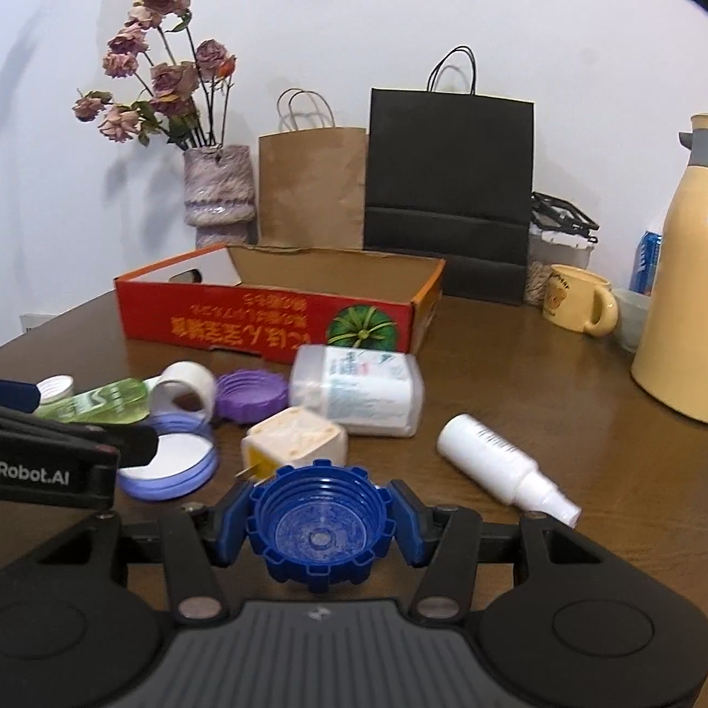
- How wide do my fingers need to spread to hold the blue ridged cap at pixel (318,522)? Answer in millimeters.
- 45 millimeters
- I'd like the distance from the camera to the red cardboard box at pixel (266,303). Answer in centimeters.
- 33.9 centimeters
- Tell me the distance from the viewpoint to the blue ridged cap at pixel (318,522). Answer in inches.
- 5.3 inches
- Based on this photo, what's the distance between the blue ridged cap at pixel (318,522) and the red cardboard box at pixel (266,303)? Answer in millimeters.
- 243 millimeters
